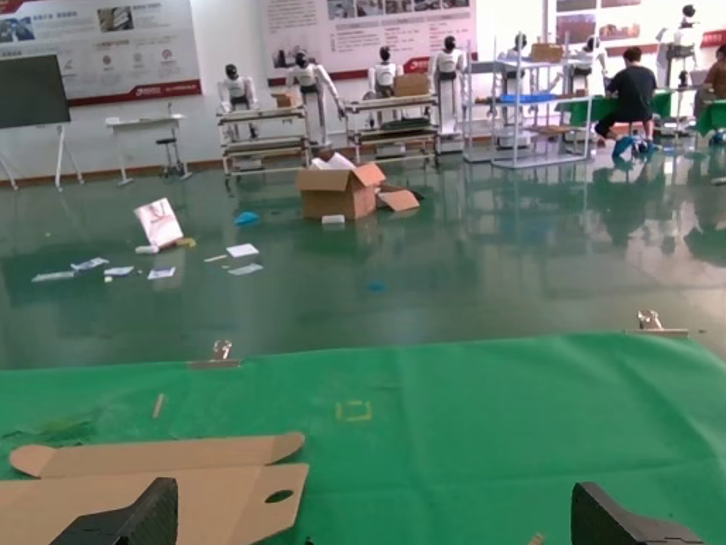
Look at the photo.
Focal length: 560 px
depth excess of the spot at (x=531, y=57) over the spot at (x=117, y=276) (meters) = 2.3
